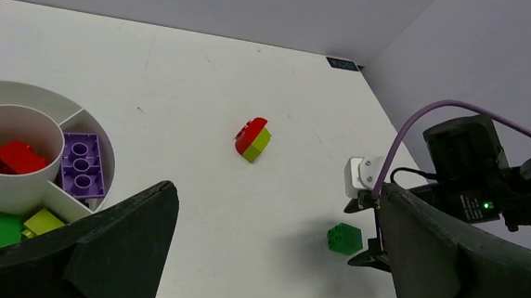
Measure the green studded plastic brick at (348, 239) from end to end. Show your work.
Real size: about 4.9 cm
Opposite edges: (328, 239), (361, 239)
Size in the image = 361 - 328 = 33 px
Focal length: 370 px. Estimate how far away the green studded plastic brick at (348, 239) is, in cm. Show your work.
Depth = focal length * real size / size in the image = 370 * 4.9 / 33 = 54.9 cm
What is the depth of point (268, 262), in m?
0.467
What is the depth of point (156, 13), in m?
0.569
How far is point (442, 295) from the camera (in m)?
0.087
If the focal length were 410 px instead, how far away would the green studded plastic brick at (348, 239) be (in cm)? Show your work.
Depth = focal length * real size / size in the image = 410 * 4.9 / 33 = 60.9 cm
